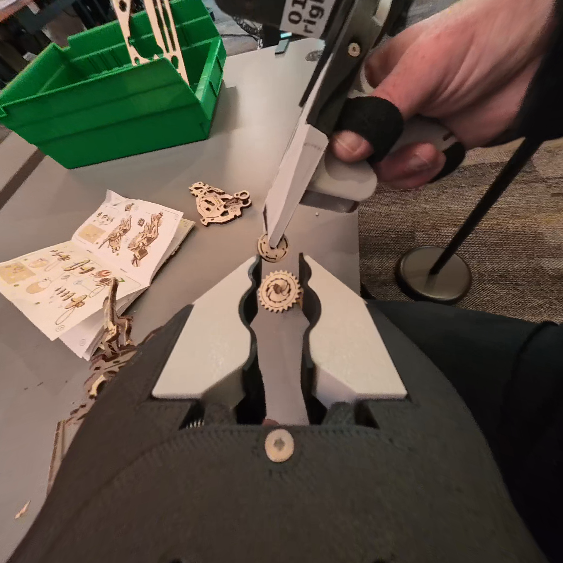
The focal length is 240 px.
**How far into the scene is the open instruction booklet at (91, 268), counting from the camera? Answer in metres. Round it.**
roughly 0.27 metres

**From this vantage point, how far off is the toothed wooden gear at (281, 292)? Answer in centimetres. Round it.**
roughly 18 centimetres

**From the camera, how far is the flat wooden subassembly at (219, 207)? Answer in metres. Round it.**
roughly 0.28 metres

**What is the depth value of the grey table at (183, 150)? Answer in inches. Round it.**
roughly 14 inches

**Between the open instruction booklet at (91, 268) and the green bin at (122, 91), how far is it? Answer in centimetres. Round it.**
roughly 22 centimetres

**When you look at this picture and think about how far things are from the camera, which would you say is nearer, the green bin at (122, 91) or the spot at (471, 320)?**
the spot at (471, 320)

